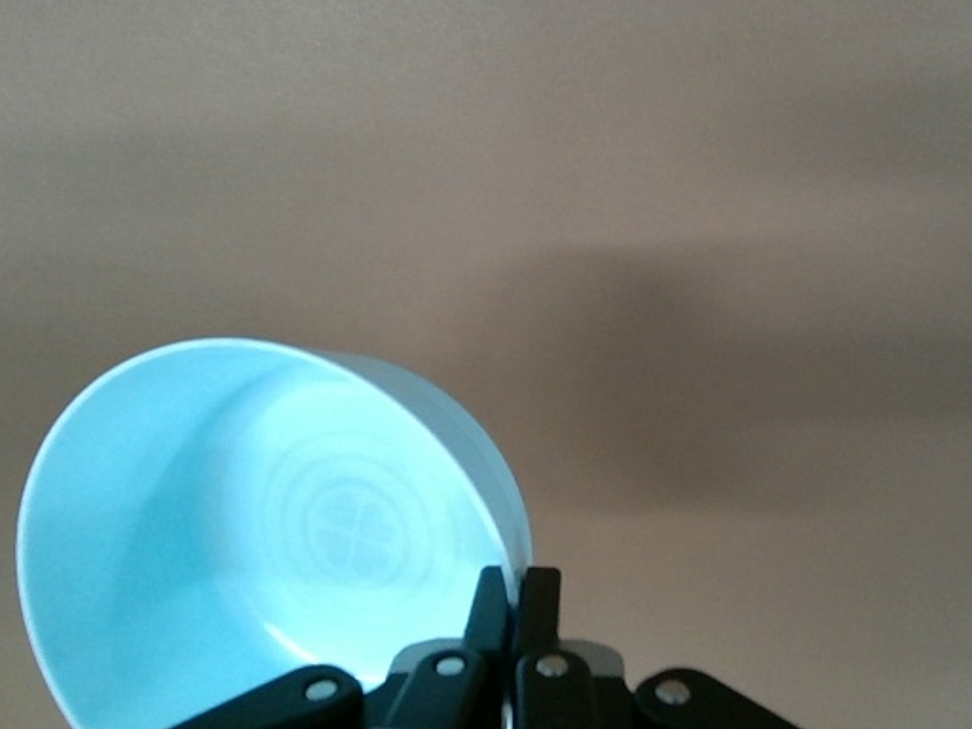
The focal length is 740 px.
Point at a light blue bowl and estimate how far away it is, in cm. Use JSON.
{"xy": [249, 511], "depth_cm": 19.1}
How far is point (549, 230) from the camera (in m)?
0.29
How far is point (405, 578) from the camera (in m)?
0.19
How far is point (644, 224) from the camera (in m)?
0.28
